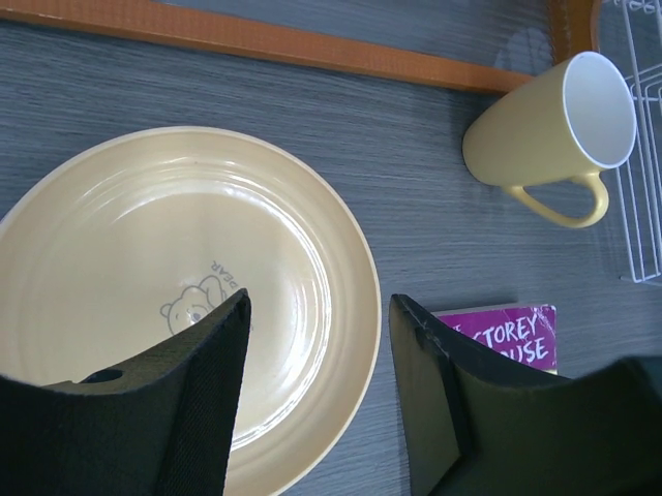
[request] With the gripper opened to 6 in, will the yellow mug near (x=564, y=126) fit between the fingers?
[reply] yes
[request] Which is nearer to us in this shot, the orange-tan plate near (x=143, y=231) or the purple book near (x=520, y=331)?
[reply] the orange-tan plate
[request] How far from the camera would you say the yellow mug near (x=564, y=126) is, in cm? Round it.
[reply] roughly 26 cm
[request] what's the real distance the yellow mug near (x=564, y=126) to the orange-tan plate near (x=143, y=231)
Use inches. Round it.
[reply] roughly 10 in
